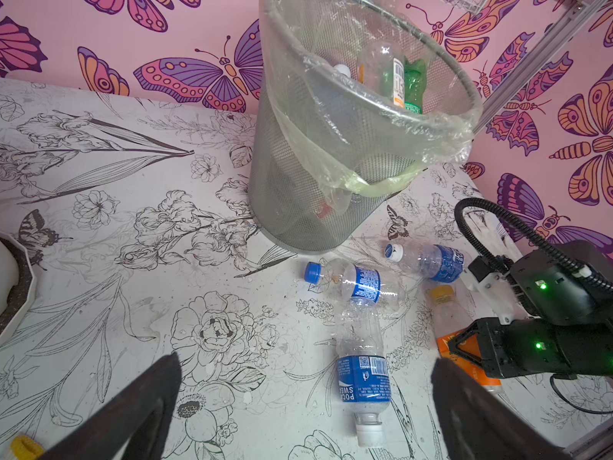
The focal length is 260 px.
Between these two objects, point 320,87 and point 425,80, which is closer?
point 320,87

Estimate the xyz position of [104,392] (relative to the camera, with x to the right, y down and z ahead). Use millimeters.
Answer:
(-222, 168, 286)

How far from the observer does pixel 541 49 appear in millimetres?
622

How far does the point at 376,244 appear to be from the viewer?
1.714ft

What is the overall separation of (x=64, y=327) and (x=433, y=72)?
556 millimetres

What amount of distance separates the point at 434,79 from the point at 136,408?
43.1 cm

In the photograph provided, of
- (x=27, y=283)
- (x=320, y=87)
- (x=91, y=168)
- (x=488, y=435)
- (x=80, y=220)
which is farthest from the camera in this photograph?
(x=91, y=168)

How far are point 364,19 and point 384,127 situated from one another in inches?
9.59

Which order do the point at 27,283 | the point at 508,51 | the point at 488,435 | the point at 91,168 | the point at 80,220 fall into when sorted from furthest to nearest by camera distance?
the point at 508,51 → the point at 91,168 → the point at 80,220 → the point at 27,283 → the point at 488,435

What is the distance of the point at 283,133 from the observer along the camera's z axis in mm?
282

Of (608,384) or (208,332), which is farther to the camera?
(608,384)

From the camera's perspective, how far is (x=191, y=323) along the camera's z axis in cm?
34.7

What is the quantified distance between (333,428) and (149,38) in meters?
0.658

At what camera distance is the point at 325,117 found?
0.766 ft

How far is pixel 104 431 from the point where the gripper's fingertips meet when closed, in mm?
59

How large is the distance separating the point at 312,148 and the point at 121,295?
0.992 feet

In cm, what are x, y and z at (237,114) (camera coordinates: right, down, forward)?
(-15.8, -24.9, 58.9)

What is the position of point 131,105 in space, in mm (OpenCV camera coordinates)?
(-341, -229, 501)

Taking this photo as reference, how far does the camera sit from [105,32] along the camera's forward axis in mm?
437

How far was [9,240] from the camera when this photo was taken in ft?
1.042

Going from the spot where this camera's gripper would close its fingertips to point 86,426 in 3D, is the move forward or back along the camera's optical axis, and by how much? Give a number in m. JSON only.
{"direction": "back", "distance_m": 0.034}

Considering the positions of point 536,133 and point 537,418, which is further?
point 536,133

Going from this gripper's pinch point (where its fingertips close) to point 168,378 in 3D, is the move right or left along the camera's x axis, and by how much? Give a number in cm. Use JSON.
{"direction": "left", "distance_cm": 4.6}

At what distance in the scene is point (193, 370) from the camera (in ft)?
1.057

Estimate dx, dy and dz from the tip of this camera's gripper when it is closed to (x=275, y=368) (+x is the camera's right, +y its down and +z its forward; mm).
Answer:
(-43, 127, 255)

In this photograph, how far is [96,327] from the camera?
31.3 centimetres

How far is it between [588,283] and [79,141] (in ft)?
2.274
